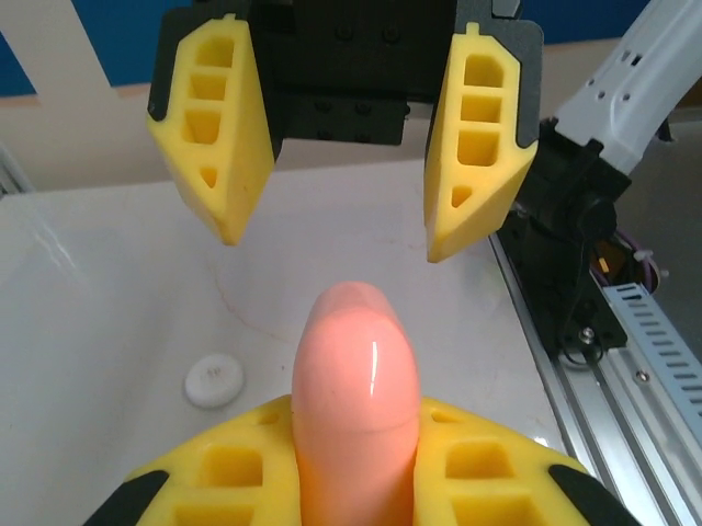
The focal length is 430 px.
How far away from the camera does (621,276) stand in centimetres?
43.7

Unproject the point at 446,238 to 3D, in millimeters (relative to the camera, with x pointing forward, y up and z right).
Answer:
(111, 6, 24)

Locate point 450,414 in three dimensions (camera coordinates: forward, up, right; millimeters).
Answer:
(79, -28, 18)

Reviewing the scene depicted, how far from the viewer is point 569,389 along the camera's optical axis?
0.353m

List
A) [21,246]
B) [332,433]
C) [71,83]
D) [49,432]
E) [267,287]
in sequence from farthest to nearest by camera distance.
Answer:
1. [71,83]
2. [21,246]
3. [267,287]
4. [49,432]
5. [332,433]

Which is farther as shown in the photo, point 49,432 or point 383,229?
point 383,229

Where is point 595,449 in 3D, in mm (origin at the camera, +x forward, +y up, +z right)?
(316, -140, 180)

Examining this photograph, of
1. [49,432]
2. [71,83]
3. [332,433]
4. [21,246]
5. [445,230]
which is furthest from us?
[71,83]

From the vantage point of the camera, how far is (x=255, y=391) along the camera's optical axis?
1.236 ft

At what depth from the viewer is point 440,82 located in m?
0.157

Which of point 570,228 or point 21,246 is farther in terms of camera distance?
point 21,246

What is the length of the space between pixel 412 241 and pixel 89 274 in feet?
1.270

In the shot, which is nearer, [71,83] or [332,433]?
[332,433]

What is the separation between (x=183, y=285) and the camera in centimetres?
48.4

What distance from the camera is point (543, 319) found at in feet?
1.304

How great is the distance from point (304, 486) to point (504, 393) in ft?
1.066

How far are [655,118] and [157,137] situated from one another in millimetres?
354

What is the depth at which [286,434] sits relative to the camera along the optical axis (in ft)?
0.240

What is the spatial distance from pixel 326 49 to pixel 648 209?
1.687 ft

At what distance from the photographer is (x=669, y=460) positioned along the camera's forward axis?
12.05 inches

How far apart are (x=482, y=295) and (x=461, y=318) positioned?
0.038 m

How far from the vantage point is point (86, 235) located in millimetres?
573

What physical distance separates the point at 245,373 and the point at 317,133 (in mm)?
276
